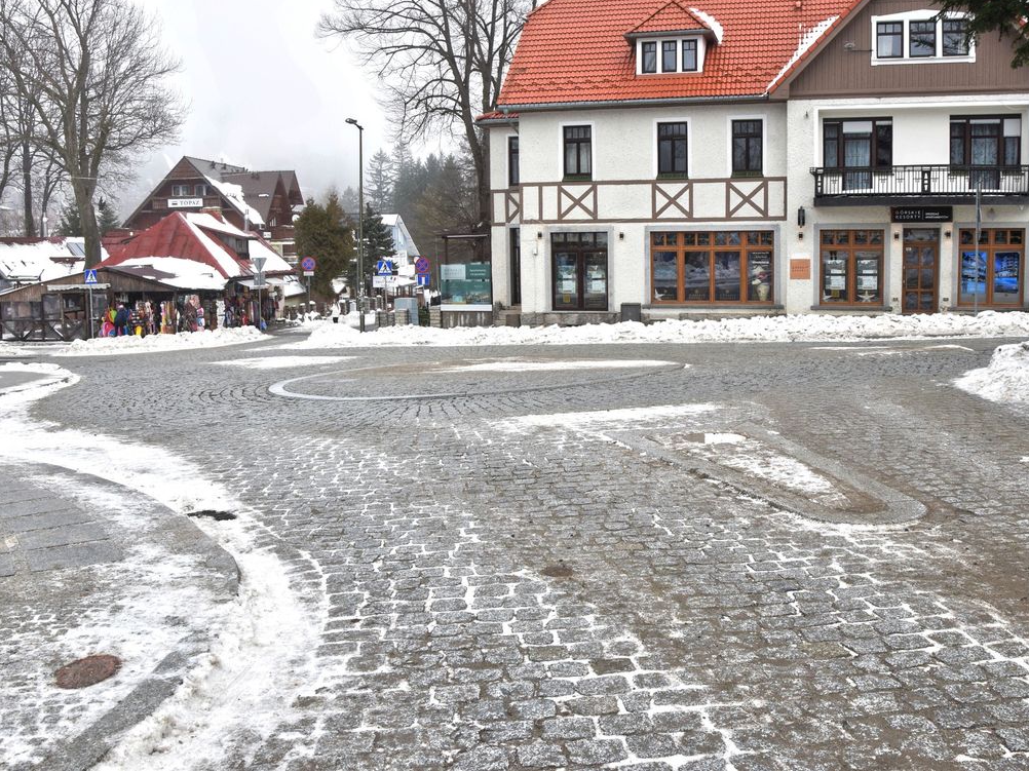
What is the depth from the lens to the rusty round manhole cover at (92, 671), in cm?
437.1
